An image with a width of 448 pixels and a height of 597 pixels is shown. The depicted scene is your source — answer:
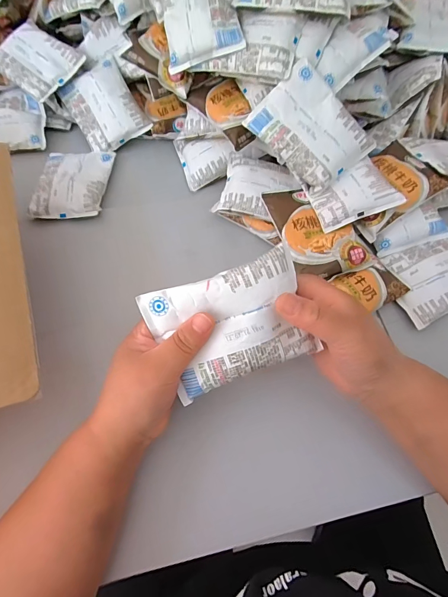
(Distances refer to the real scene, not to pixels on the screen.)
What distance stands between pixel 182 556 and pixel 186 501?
4.1 centimetres

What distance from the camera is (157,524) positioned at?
0.30 m

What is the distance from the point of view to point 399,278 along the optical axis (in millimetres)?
410

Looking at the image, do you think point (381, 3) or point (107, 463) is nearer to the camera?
point (107, 463)

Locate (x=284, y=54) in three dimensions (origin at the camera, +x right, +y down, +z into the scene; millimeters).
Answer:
(68, -274, 391)

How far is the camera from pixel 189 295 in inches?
10.75

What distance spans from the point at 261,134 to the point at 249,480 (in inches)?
14.65

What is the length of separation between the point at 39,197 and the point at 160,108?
22.5 cm

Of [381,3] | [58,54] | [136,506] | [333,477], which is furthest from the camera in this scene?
[58,54]

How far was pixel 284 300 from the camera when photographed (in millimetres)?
260

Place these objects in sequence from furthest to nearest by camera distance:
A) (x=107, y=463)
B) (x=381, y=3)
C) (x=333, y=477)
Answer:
(x=381, y=3)
(x=333, y=477)
(x=107, y=463)

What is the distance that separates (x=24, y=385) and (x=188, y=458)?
0.532ft

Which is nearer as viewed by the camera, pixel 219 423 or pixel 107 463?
pixel 107 463

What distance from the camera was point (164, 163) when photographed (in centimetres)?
50.3

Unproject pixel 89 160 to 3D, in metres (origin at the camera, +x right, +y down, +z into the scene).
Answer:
(-0.189, -0.194, 0.488)

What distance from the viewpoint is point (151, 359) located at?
26.2cm

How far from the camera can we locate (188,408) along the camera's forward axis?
345 millimetres

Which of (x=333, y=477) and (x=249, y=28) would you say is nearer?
(x=333, y=477)

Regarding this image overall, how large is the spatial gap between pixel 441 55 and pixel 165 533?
0.64m

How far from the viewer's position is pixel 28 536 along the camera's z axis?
0.777 ft

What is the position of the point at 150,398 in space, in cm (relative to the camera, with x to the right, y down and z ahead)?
(-5.5, 7.5, 25.9)

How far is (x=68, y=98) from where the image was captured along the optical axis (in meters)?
0.51

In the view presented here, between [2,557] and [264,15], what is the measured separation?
555mm
